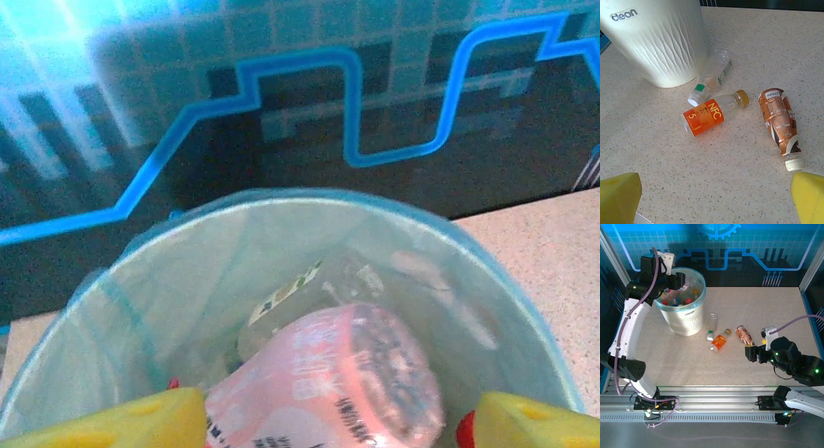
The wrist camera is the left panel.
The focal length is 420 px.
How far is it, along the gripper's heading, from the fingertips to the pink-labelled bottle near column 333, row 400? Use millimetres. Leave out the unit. 31
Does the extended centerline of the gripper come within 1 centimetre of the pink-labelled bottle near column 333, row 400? no
